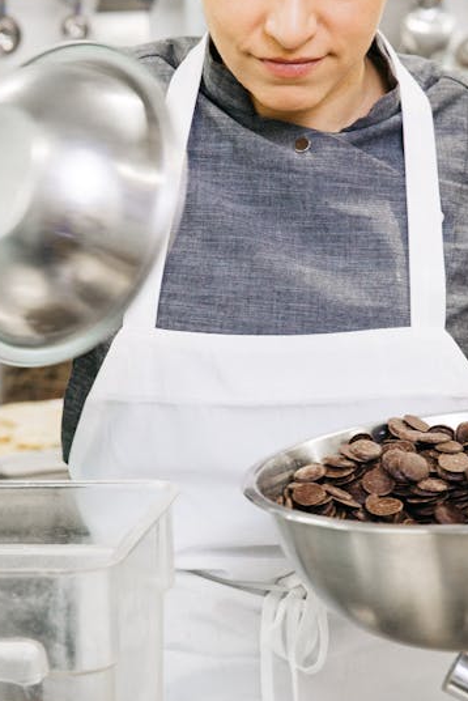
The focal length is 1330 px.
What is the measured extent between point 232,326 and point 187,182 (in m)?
0.16

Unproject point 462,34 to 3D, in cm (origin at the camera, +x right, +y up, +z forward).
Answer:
(47, 65, 275)

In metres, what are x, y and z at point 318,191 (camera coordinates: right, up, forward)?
(0.09, 0.16, 1.38)

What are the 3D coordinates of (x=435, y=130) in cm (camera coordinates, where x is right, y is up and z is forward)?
(22, 24, 144)

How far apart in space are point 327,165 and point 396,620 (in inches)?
23.8

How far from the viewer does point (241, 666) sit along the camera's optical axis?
4.26 ft

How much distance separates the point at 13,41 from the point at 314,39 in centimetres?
163

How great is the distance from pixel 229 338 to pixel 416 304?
0.19 meters

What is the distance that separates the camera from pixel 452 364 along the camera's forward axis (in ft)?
4.36

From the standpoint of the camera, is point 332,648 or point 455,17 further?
point 455,17

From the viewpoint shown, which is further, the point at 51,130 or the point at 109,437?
the point at 109,437

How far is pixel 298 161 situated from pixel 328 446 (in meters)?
0.38

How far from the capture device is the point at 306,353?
51.8 inches

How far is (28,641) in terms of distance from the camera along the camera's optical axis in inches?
33.1

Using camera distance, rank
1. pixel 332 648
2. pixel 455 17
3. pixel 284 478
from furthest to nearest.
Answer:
pixel 455 17
pixel 332 648
pixel 284 478

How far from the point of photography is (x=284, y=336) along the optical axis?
1329 millimetres

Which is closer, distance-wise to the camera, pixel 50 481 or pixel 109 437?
pixel 50 481

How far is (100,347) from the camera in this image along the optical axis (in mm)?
1390

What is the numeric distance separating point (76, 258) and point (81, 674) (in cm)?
27

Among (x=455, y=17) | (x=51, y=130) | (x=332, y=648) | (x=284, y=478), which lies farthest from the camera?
(x=455, y=17)

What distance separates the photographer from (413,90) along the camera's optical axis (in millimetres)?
1443

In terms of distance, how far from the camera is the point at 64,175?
816 millimetres

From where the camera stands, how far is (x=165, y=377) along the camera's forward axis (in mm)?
1327
